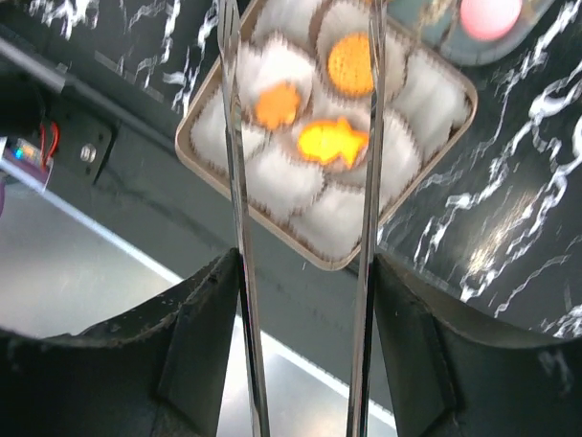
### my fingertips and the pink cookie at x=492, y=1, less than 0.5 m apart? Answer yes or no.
yes

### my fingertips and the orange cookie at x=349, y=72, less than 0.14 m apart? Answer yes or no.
no

